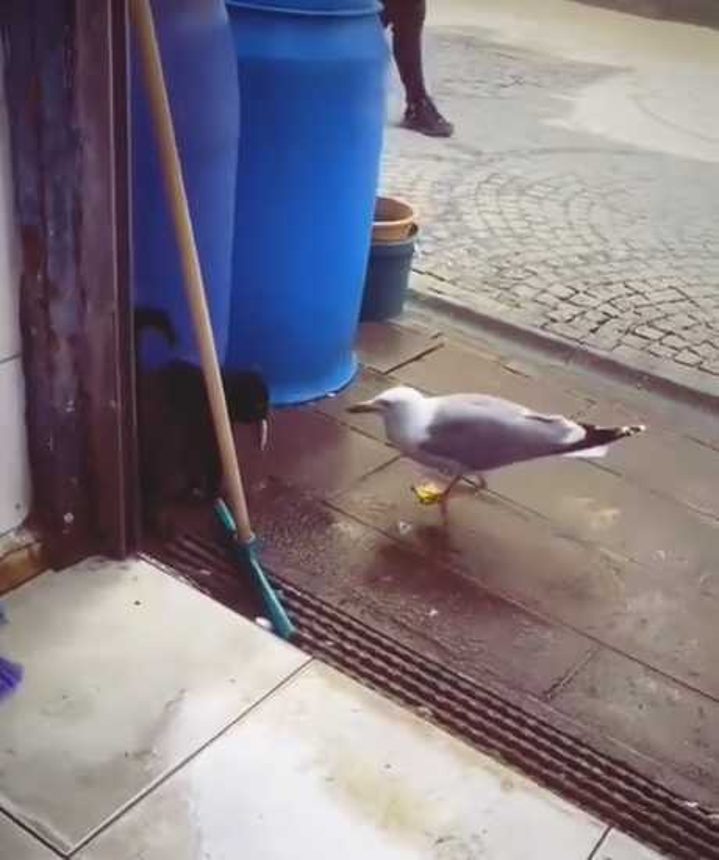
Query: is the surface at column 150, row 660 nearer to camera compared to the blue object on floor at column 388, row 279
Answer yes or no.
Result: yes
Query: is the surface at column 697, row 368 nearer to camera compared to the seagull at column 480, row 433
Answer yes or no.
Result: no
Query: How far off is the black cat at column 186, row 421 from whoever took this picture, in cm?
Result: 342.7
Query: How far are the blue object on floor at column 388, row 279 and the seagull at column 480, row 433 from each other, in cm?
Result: 102.2
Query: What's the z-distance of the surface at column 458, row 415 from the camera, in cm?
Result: 356.5
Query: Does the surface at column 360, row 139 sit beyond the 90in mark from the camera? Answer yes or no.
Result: yes
